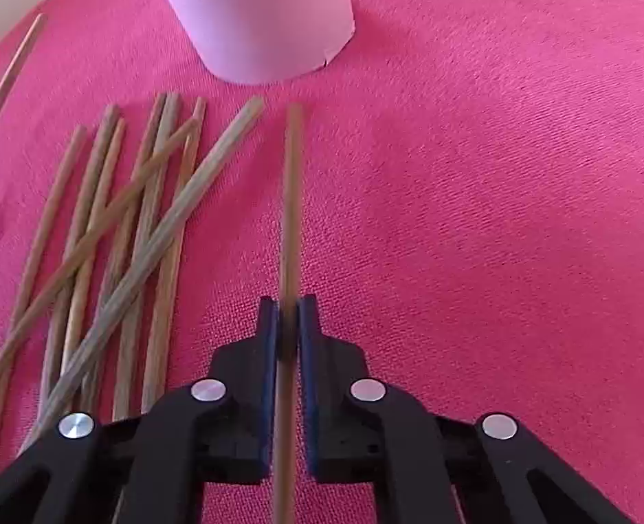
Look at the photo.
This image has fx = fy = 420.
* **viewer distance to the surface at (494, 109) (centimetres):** 15.1
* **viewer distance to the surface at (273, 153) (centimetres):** 16.1
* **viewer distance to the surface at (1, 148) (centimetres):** 19.7
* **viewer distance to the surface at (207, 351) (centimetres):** 13.8
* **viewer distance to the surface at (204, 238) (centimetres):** 15.3
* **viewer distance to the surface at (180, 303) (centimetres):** 14.5
